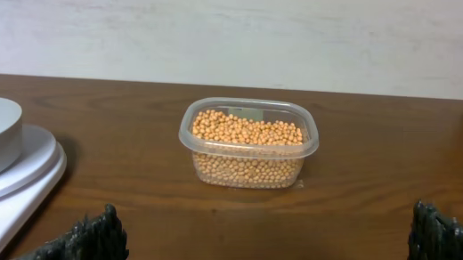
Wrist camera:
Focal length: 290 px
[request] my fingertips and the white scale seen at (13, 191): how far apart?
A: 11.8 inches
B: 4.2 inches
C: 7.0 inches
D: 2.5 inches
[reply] A: 11.8 inches
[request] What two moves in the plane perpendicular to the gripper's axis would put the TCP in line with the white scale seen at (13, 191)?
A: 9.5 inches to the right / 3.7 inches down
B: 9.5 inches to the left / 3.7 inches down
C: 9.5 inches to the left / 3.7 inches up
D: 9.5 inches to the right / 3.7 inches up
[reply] B: 9.5 inches to the left / 3.7 inches down
